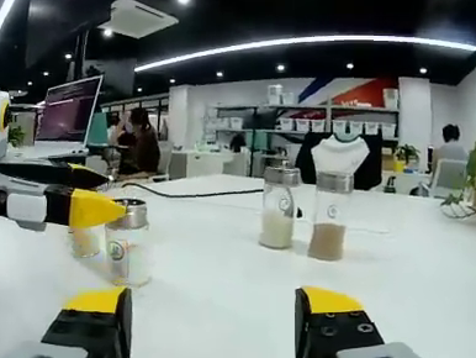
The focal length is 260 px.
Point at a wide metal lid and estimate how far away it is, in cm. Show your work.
Position in the image: (287, 177)
Edge pixels: (264, 176), (300, 176)
Apparent size = 300 - 264 = 36 px
Real size: about 5.3 cm
Distance from the camera = focal length * real size / apparent size = 260 * 5.3 / 36 = 38.3 cm
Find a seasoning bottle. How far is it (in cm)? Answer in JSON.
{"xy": [126, 232], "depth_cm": 24.0}
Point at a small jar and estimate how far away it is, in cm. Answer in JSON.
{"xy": [334, 185], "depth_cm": 32.3}
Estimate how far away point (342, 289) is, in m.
0.25
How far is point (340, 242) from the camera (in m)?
0.33
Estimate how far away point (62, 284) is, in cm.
23.0
